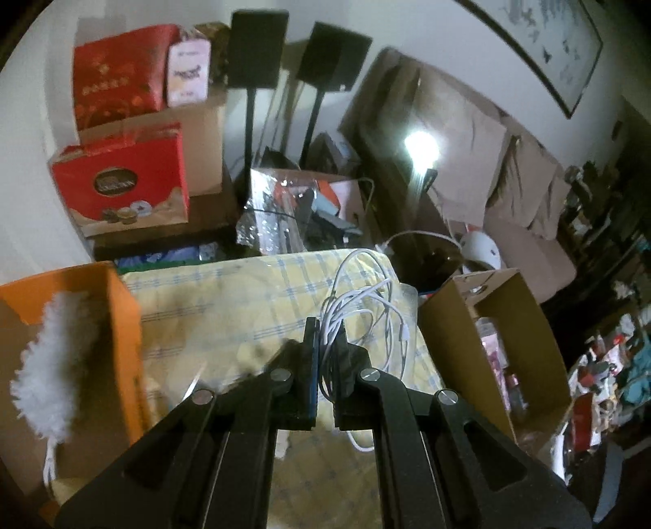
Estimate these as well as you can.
Q1. Given the spot at (x=297, y=388) and the spot at (x=284, y=88), return the one farther from the camera.
A1. The spot at (x=284, y=88).

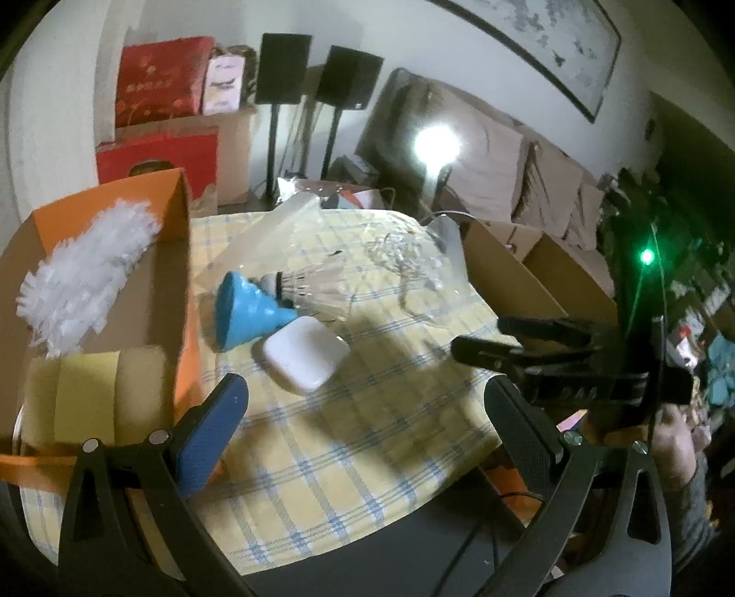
Q2. Given the spot at (x=407, y=134) and the spot at (x=209, y=361), return the one farther from the camera.
A2. The spot at (x=407, y=134).

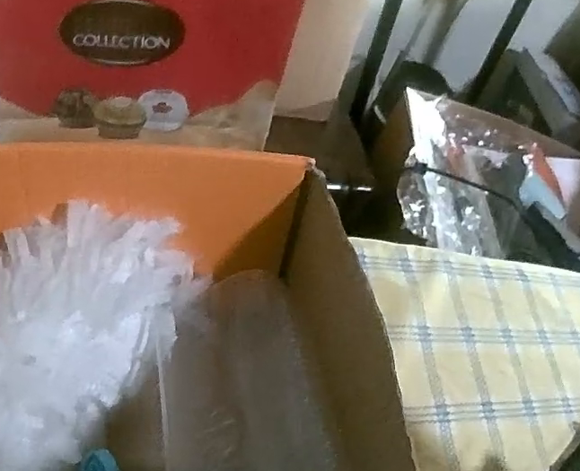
Q3. Given the spot at (x=271, y=94) and the spot at (x=46, y=286), return the one farther from the camera.
A3. The spot at (x=271, y=94).

